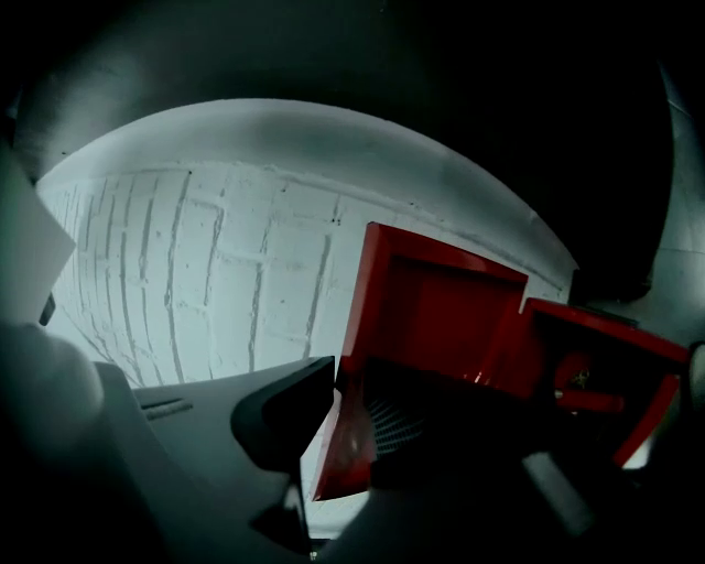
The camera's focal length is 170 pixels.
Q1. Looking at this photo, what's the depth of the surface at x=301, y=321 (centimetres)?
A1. approximately 18 centimetres

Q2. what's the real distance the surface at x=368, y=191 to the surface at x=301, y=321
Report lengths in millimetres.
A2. approximately 155 millimetres

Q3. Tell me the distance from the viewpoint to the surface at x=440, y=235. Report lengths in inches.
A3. approximately 7 inches

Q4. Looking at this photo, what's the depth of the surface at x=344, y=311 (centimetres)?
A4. approximately 18 centimetres

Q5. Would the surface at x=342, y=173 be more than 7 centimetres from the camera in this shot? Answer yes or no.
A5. yes

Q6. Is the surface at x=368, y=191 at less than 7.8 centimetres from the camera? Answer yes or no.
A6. no

